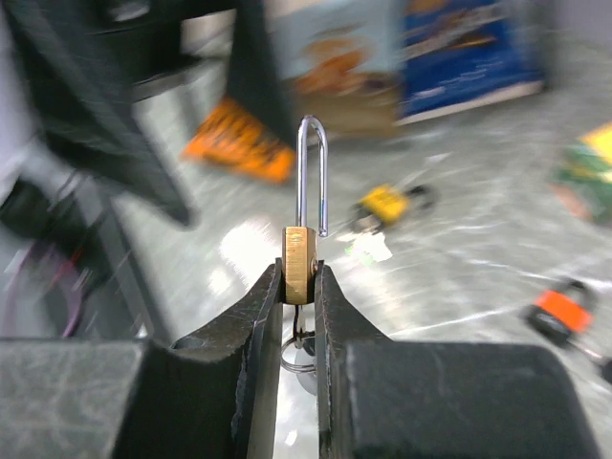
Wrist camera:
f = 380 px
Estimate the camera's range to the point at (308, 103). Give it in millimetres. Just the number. 523
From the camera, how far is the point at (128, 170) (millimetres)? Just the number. 165
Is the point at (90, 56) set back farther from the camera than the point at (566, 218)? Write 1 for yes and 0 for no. 0
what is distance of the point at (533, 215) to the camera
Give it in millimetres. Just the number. 444
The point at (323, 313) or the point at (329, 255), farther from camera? point at (329, 255)
